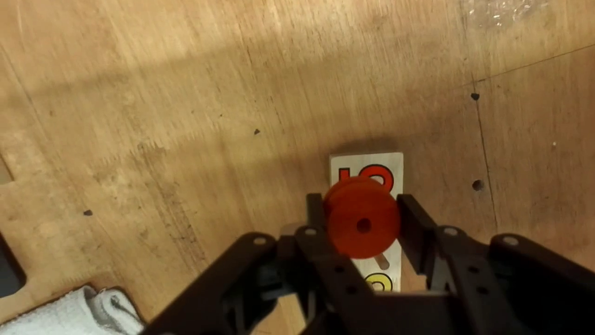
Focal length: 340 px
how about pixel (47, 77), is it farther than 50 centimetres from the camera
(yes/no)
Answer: no
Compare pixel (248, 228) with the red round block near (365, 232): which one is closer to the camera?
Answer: the red round block near (365, 232)
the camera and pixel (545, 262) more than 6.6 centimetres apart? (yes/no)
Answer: yes
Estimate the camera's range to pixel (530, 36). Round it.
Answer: about 24 centimetres
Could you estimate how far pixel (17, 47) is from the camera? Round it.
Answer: about 23 centimetres
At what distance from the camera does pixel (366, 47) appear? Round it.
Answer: about 24 centimetres
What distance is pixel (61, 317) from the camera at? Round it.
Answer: about 26 centimetres
